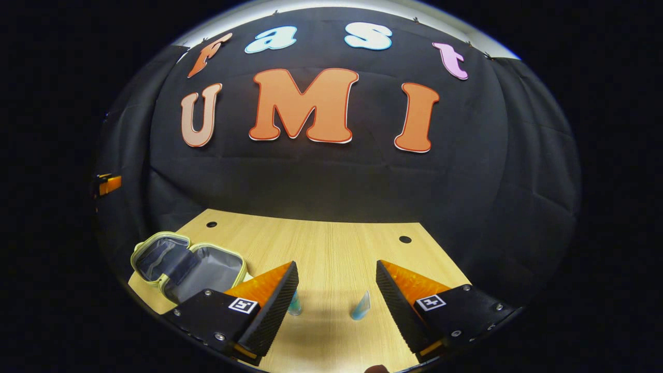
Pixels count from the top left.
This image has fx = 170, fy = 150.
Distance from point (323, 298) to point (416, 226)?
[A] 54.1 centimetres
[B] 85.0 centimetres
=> A
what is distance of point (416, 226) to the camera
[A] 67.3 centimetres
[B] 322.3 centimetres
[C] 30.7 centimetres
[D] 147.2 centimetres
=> A
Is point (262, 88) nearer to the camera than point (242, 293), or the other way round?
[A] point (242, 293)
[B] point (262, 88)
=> A
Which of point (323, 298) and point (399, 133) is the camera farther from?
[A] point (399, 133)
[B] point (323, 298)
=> A
